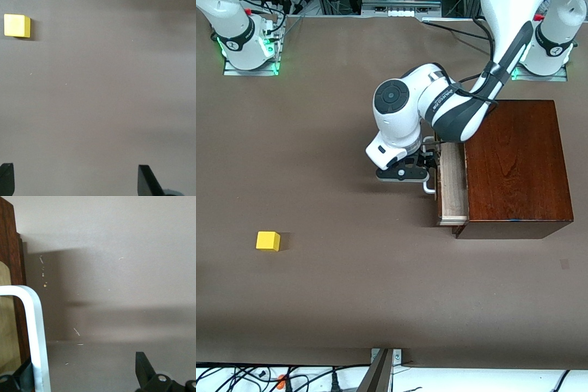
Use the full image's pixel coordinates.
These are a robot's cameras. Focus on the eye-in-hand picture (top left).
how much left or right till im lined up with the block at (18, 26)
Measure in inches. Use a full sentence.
The lateral move that lines the hand up with the block at (18, 26) is 6.4 in to the left.
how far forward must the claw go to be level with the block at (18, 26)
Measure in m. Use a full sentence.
The gripper's remaining advance to be level with the block at (18, 26) is 0.364 m.
